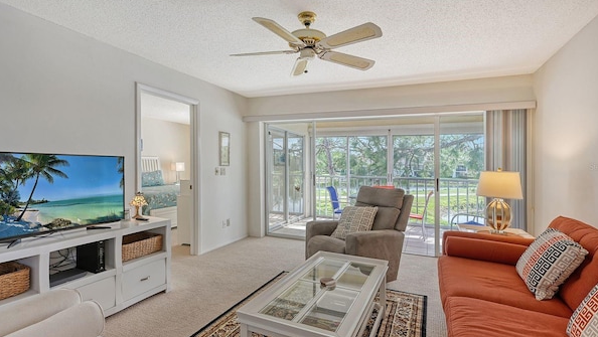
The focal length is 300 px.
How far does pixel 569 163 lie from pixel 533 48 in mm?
1136

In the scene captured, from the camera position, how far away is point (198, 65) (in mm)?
3499

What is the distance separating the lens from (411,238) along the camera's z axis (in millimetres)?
4850

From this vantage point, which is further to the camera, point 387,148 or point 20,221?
point 387,148

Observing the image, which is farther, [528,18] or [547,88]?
[547,88]

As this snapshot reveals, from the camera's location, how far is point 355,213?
3304 millimetres

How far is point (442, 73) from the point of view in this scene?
365 centimetres

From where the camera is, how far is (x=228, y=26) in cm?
248

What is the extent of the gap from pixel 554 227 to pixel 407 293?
4.26 ft

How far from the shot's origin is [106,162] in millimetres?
2680

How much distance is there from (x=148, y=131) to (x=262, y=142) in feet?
9.06

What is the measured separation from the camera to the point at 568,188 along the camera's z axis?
267 centimetres

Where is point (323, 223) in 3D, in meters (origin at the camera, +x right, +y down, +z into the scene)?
(0.28, 0.61, 3.36)

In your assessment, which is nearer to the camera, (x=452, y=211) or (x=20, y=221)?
(x=20, y=221)

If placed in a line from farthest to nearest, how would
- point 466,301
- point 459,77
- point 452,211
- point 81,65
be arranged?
point 452,211 → point 459,77 → point 81,65 → point 466,301

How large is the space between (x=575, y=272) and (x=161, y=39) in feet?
11.4

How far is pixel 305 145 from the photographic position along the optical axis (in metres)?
5.25

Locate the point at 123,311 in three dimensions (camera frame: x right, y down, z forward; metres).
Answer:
(-1.44, 1.18, 2.53)

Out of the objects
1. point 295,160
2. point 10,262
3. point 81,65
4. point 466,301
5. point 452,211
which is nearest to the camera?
point 466,301

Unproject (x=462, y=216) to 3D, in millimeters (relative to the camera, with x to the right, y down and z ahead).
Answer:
(2431, 716, 4444)

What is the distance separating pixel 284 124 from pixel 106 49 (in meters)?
2.92

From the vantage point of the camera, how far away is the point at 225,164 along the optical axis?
4.57 meters

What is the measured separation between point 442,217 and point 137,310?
4.08 m
